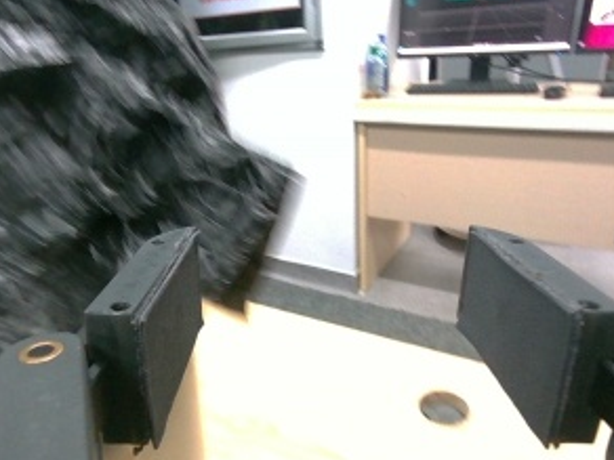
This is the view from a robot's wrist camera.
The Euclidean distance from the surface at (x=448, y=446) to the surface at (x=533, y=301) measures 1.3 feet.
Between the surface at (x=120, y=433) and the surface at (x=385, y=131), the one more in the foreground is the surface at (x=120, y=433).
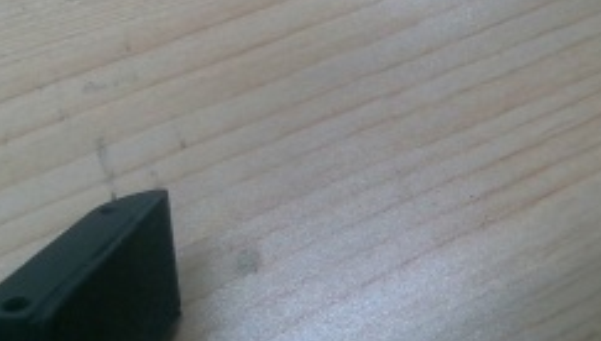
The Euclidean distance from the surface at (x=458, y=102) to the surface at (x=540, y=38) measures 0.1 feet.
